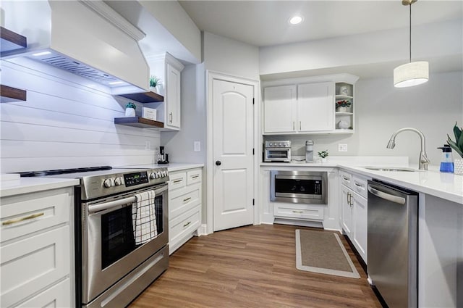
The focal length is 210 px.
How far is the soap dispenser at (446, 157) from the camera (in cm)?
169.4
